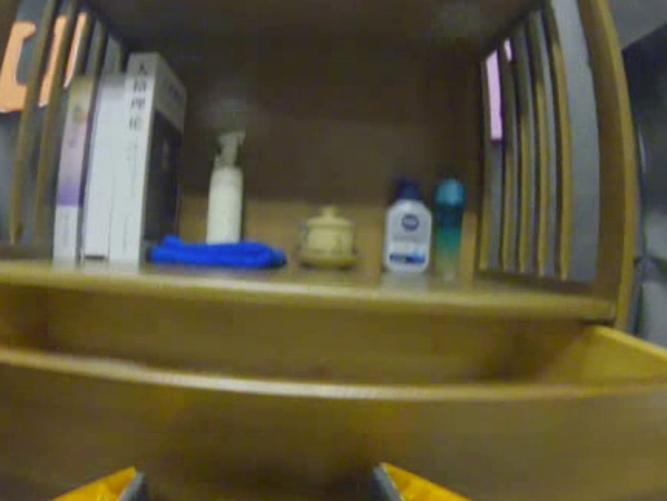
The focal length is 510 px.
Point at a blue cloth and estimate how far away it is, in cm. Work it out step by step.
Location: (233, 254)
Endpoints: (154, 248), (284, 257)
Size in the image = sqrt((284 - 154)^2 + (257 - 248)^2) = 130 px
True size: about 14.6 cm
Distance = focal length * true size / size in the image = 510 * 14.6 / 130 = 57.3 cm
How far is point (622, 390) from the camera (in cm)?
15.1
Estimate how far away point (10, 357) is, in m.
0.16
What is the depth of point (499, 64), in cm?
54.2
